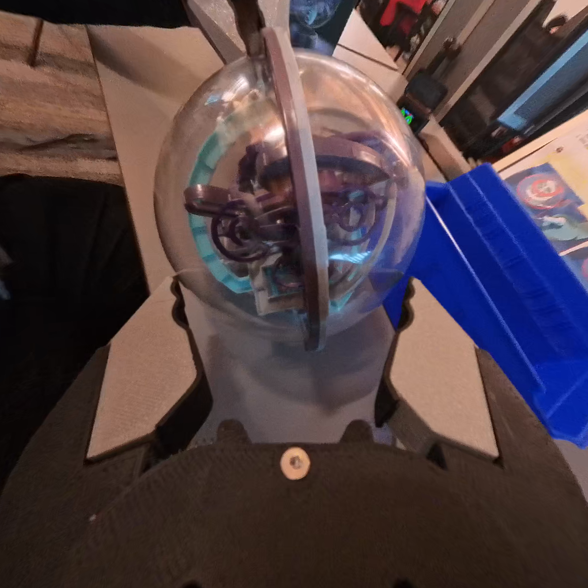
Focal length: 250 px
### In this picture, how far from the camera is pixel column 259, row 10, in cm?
14.7 centimeters

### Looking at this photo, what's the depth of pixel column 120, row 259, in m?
0.366 meters

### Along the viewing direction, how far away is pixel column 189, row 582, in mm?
36 millimeters

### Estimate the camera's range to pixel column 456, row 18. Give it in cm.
67.7 centimeters

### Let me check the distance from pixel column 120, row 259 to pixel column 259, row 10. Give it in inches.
13.5 inches

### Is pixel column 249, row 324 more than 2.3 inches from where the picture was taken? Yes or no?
Yes

